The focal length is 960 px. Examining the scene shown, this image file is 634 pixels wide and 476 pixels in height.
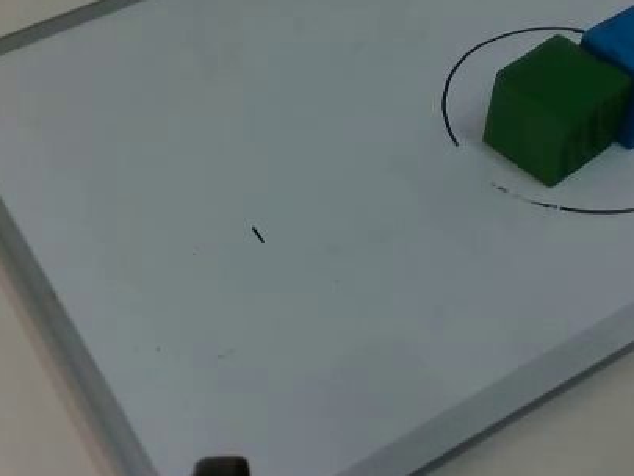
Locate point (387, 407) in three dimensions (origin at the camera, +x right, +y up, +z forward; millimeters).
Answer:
(32, -77, 436)

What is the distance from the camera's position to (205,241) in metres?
0.503

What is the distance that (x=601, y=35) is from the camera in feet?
1.717

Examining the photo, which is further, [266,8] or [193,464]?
[266,8]

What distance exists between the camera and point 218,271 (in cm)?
49.0

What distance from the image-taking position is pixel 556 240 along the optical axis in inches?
19.60

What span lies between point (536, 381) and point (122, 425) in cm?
19.0

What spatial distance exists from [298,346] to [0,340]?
0.480ft

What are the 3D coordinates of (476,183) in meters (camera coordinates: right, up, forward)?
(0.086, 0.029, 0.525)

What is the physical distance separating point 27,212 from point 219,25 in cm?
18.7

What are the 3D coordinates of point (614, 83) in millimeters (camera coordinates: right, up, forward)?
(150, 78, 499)

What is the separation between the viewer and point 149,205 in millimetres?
522

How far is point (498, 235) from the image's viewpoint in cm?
50.1

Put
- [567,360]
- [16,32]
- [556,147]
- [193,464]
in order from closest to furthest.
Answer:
[193,464]
[567,360]
[556,147]
[16,32]

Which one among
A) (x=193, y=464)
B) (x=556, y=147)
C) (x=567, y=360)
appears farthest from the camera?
(x=556, y=147)

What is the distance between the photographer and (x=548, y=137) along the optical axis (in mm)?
499

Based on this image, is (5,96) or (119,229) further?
(5,96)

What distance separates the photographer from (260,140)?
55.2 centimetres

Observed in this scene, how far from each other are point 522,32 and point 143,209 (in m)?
0.264

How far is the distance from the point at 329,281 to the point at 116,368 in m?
0.114

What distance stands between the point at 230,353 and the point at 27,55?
271mm

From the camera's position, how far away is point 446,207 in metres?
0.515
